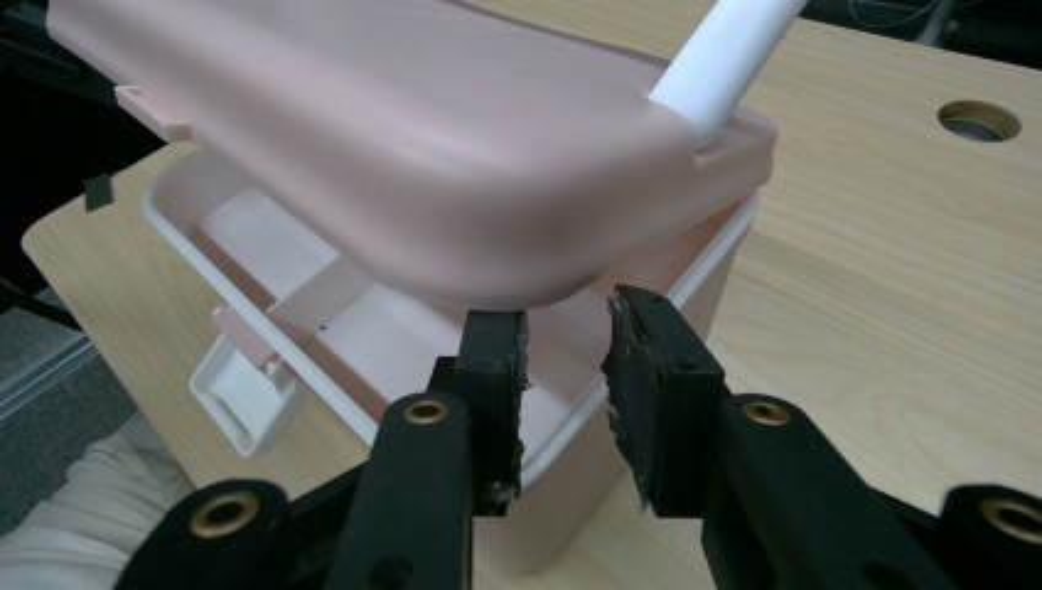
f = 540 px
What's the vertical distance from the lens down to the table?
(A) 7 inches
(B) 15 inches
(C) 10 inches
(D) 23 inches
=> C
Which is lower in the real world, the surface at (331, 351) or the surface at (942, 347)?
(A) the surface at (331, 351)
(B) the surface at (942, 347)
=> B
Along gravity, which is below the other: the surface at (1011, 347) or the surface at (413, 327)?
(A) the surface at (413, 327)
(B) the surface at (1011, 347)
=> B
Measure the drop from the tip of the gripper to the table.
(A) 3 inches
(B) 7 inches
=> B
